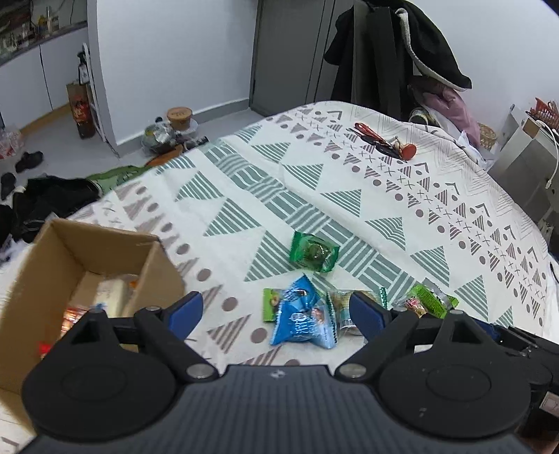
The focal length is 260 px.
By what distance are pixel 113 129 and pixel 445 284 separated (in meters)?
1.435

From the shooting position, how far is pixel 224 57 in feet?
4.061

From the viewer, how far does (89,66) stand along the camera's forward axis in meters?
0.884

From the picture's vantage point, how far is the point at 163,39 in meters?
0.916

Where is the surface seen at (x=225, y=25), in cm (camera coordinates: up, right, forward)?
(114.2, -28.5, 107.7)

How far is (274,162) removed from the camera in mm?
440

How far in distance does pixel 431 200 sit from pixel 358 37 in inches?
21.19

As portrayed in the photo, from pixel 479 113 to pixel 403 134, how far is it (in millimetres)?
565

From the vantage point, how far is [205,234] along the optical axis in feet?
1.083

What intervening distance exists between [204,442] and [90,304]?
297mm

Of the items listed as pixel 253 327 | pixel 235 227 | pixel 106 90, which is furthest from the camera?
pixel 106 90

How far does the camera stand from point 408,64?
691 millimetres

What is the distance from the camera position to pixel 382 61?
1.839ft

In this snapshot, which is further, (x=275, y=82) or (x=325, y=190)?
(x=275, y=82)

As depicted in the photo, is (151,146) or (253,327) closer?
(253,327)

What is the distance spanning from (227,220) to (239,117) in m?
1.400

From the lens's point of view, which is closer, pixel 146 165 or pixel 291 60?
pixel 146 165

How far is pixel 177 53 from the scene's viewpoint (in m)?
1.026

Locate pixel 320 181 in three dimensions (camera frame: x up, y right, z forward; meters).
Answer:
(0.084, 0.073, 0.423)

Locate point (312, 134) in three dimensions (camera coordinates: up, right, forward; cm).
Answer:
(20.7, 7.5, 51.9)

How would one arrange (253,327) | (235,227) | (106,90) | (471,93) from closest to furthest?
1. (253,327)
2. (235,227)
3. (471,93)
4. (106,90)

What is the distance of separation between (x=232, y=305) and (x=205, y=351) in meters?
0.059

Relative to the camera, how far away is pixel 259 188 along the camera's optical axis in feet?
1.300
